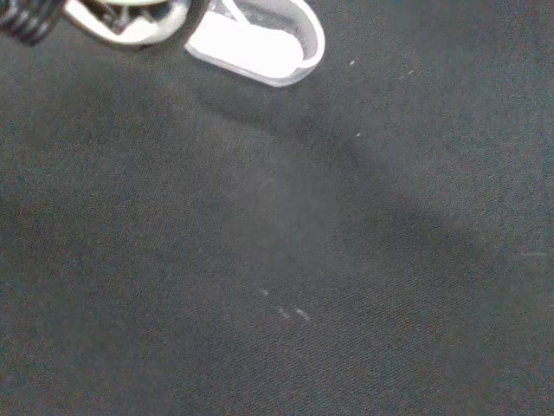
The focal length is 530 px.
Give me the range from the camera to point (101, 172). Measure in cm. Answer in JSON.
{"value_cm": 17.4}

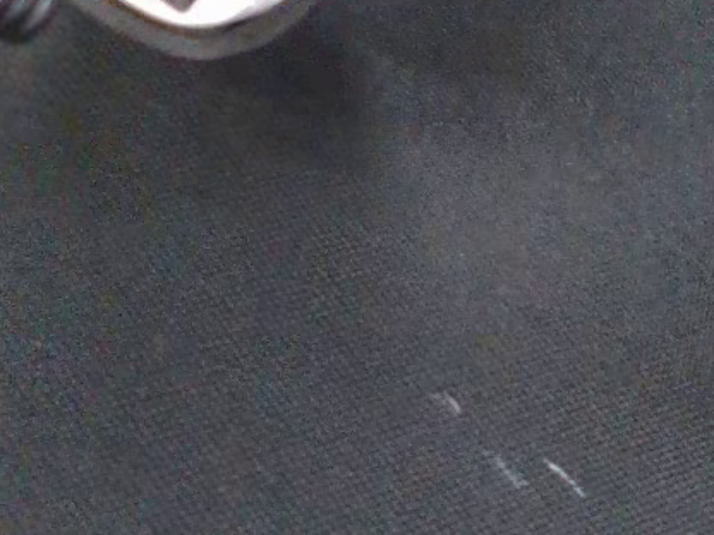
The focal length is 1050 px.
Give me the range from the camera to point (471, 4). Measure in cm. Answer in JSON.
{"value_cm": 13.6}

